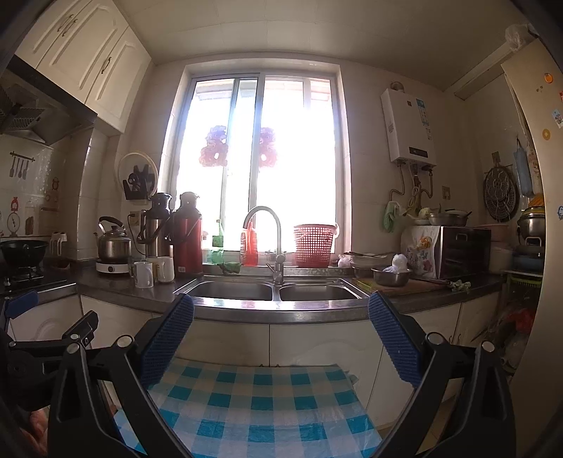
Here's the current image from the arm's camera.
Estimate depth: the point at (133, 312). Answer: It's roughly 60.0 centimetres from the lens.
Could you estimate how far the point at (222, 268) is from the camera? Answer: Estimated at 110.8 centimetres.
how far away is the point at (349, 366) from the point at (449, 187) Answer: I get 139.9 centimetres.
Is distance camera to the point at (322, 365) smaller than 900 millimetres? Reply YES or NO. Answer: YES
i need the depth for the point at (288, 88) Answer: It's roughly 133.8 centimetres from the lens.
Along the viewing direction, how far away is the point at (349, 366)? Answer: Estimated at 63.5 centimetres.
